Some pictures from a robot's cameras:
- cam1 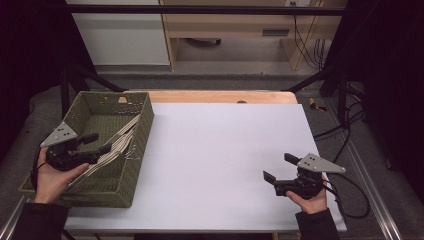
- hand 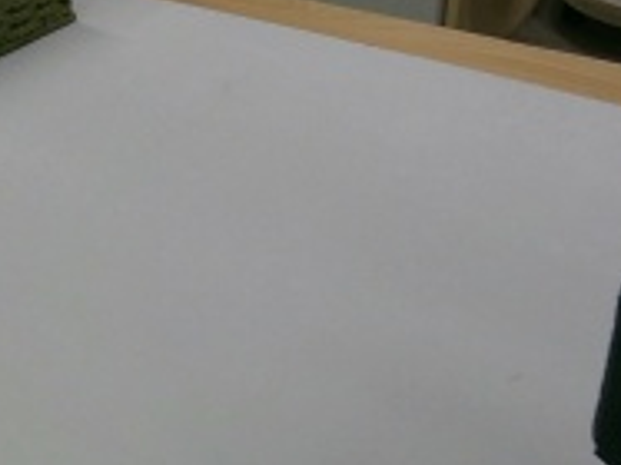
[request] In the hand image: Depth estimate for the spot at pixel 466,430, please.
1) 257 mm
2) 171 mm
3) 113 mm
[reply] 1
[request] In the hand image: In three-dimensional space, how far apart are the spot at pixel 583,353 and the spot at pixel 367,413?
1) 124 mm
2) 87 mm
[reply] 2
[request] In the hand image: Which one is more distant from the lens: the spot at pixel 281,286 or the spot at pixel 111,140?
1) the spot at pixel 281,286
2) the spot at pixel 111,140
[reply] 2
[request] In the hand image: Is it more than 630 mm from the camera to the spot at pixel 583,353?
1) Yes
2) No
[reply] 2
